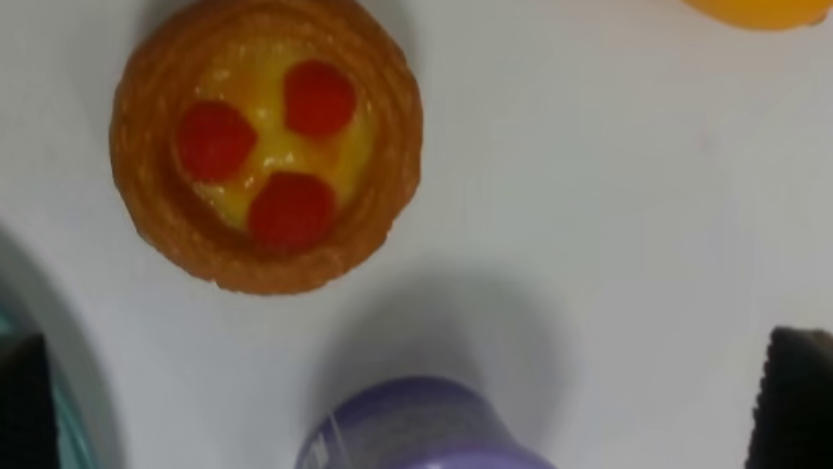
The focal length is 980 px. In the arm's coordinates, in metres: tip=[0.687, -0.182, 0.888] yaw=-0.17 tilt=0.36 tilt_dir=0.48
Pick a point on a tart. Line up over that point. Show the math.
Tart: at (264, 137)
Spot straight below the gripper: (274, 215)
Offset right in the image ≈ -0.001 m
Offset up in the image ≈ 0.018 m
Image right, in the arm's axes = (cos(yaw), sin(yaw)) = (cos(-0.17), sin(-0.17)) = (0.986, -0.169)
Image up, in the arm's axes = (-sin(yaw), cos(yaw)) = (0.169, 0.986)
Move = offset right · image right + offset up · image up = -0.001 · (0.986, -0.169) + 0.018 · (0.169, 0.986) = (0.002, 0.018) m
Goal = tip + move = (0.687, -0.182) + (0.002, 0.018) = (0.689, -0.164) m
Distance to move = √(0.002² + 0.018²) = 0.018 m
Lined up before moving (within 0.02 m)? 0.018 < 0.02, so yes
